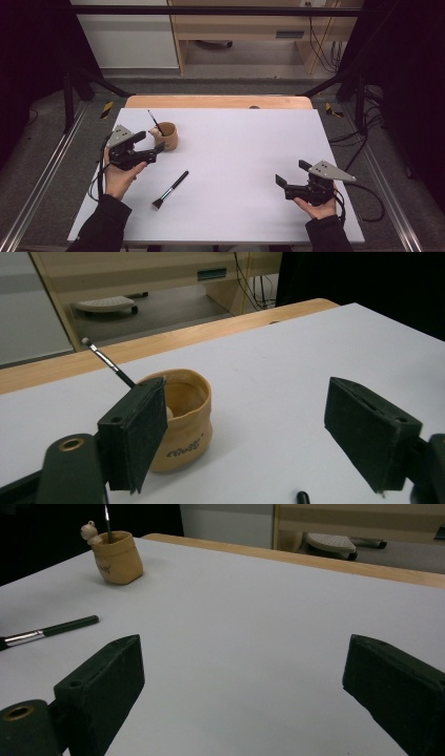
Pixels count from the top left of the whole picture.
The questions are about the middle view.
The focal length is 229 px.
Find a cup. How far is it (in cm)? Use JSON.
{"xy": [185, 419], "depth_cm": 19.6}
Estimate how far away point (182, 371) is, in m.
0.24
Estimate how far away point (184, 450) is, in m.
0.22
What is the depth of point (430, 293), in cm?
91.0
